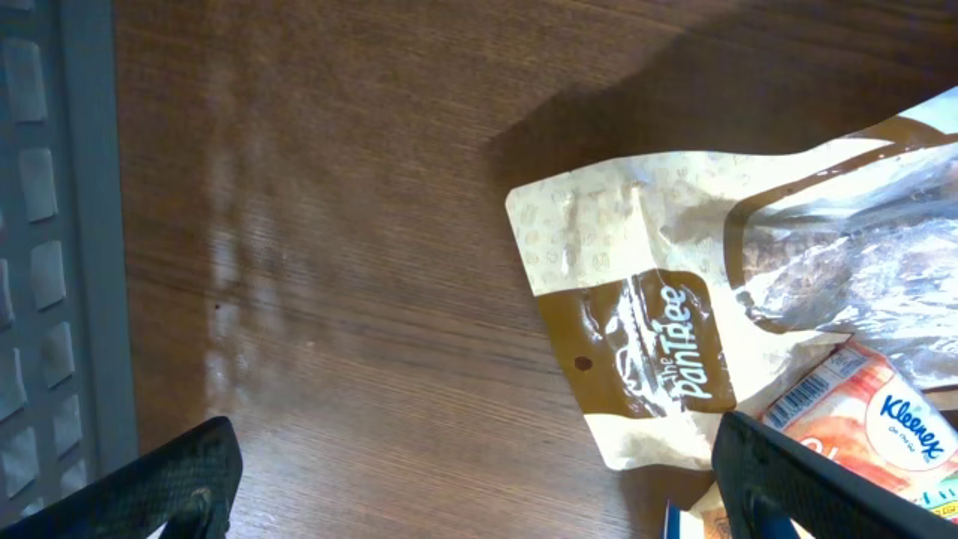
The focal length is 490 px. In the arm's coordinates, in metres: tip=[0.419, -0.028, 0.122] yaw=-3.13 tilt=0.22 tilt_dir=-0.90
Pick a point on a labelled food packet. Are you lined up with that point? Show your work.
Labelled food packet: at (713, 261)
Where the gripper would land: (519, 266)
Gap right in the image ~ 0.072 m
Gap up in the image ~ 0.015 m
Image right, in the arm's axes = (cos(yaw), sin(yaw)) = (cos(-3.13), sin(-3.13)) = (-1.000, -0.012)
Image up, in the arm's axes = (-sin(yaw), cos(yaw)) = (0.012, -1.000)
Move = gap right * image right + gap up * image up = 0.072 * (-1.000, -0.012) + 0.015 * (0.012, -1.000) = (-0.072, -0.016) m
New position = tip + move = (0.419, -0.028) + (-0.072, -0.016) = (0.347, -0.044) m
Distance to move = sqrt((-0.072)**2 + (-0.016)**2) = 0.074 m
Lined up (within 0.02 m)? 0.074 >= 0.02, so no
